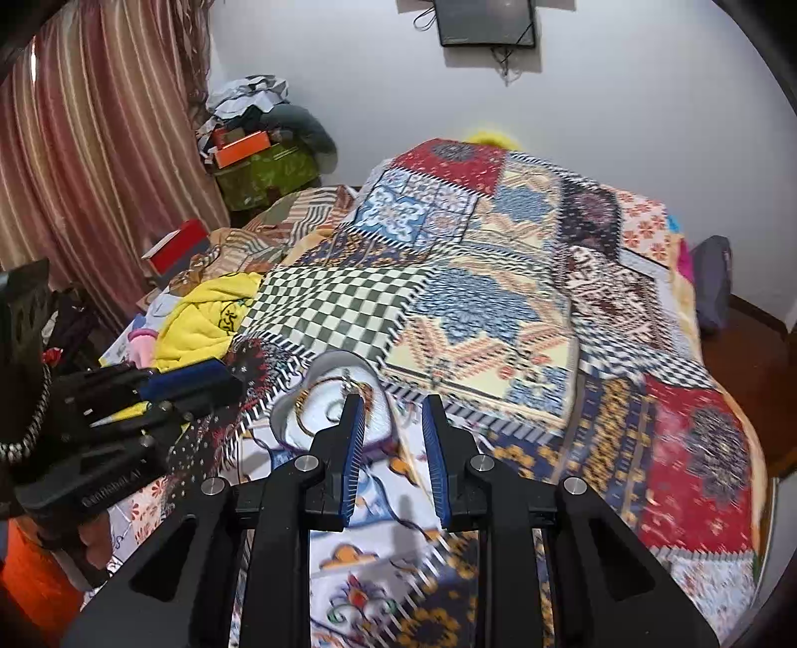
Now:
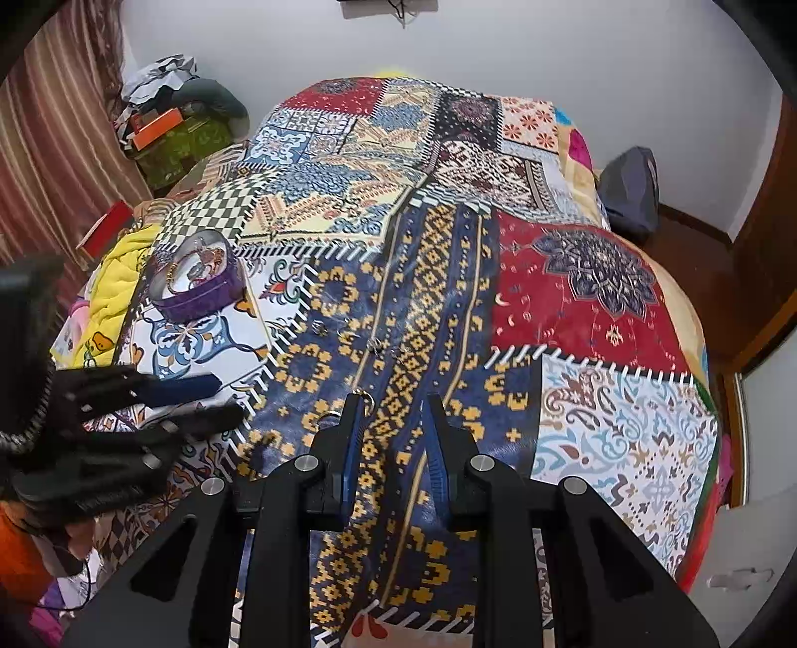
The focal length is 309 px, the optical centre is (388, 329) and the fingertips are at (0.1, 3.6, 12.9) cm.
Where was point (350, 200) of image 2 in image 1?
[523, 353]
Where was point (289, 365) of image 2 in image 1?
[463, 552]
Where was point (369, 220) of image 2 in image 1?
[551, 393]
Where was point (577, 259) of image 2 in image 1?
[710, 456]
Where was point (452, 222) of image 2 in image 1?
[625, 408]
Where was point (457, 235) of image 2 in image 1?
[626, 423]
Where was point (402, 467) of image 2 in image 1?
out of view
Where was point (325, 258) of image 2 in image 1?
[503, 433]
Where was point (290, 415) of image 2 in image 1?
[461, 599]
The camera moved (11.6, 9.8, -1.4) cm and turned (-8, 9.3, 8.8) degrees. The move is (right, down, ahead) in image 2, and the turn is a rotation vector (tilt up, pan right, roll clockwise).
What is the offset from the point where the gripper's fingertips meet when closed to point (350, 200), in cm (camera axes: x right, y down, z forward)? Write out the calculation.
In image 1: (523, 353)
Lens distortion: too large to triangulate
Depth by eye ≈ 29.0 cm
Right of the camera ≈ -3.8 cm
Down from the camera ≈ -13.0 cm
Offset = (right, down, depth) − fingertips = (-3.8, -13.0, 29.0) − (0.1, 3.6, 12.9) = (-3.9, -16.6, 16.1) cm
Would closing now pinch that exact spot? no
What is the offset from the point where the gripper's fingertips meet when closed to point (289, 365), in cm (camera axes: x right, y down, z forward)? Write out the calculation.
In image 1: (463, 552)
Lens distortion: too large to triangulate
Depth by eye ≈ 21.6 cm
Right of the camera ≈ -7.2 cm
Down from the camera ≈ 2.6 cm
Offset = (right, down, depth) − fingertips = (-7.2, 2.6, 21.6) − (0.1, 3.6, 12.9) = (-7.3, -1.0, 8.7) cm
Would closing now pinch that exact spot? no
